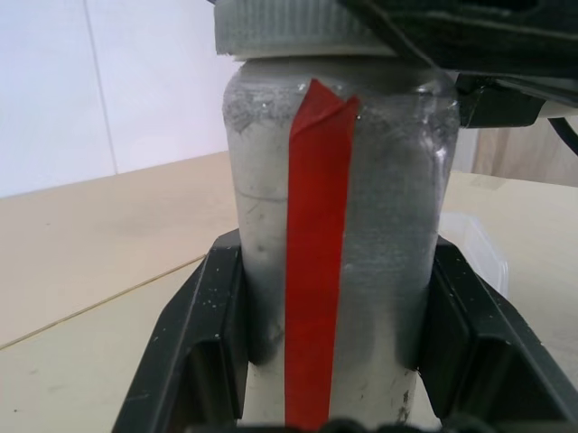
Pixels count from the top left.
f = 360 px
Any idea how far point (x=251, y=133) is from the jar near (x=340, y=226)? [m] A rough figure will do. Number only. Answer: 0.02
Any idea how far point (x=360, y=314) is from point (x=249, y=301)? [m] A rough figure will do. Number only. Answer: 0.02
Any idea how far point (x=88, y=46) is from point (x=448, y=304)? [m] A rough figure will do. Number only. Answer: 0.72
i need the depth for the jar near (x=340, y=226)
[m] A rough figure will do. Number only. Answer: 0.06
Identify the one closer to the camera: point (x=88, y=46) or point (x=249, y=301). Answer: point (x=249, y=301)
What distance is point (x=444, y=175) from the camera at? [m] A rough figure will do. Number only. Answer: 0.06
